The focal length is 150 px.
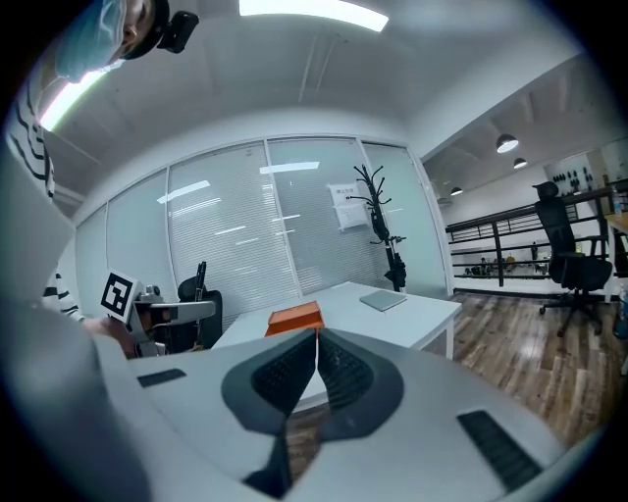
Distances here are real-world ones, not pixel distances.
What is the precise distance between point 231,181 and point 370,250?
155.2 centimetres

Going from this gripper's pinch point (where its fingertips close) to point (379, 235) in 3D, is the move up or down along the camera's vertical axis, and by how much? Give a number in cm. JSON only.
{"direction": "up", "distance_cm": 20.6}

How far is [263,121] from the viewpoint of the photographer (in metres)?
1.385

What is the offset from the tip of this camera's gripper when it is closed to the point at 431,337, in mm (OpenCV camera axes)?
(367, 210, 246)

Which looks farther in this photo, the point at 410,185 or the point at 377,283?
the point at 410,185

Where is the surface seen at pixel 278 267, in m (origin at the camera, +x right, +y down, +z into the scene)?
(-0.323, 0.122, 1.260)

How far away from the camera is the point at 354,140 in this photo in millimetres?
1598

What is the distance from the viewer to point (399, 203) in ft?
5.491

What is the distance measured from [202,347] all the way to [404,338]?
122.3 cm

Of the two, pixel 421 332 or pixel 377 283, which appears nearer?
pixel 421 332

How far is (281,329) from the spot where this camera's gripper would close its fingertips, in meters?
0.618

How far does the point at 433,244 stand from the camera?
1.748 m

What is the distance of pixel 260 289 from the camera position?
121.0 cm

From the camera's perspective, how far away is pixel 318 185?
4.672 feet

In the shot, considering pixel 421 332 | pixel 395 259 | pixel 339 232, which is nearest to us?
pixel 421 332

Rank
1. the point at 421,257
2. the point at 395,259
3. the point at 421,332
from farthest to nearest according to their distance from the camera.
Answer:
the point at 421,257, the point at 395,259, the point at 421,332

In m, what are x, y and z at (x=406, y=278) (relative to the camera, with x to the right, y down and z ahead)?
(1.093, 0.308, 1.598)

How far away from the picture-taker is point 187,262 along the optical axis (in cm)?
109.4

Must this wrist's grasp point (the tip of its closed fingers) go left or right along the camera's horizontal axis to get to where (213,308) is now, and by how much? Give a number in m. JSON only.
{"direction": "left", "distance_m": 0.163}

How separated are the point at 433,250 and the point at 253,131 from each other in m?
2.737

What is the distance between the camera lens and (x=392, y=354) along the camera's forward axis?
0.061 meters

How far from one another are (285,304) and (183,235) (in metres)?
1.143

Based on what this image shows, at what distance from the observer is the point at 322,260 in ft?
4.462

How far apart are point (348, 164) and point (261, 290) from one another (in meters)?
1.622

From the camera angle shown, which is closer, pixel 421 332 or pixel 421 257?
pixel 421 332

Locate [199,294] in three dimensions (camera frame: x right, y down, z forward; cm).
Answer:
(-20.3, 7.3, 21.7)

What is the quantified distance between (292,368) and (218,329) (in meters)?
1.144
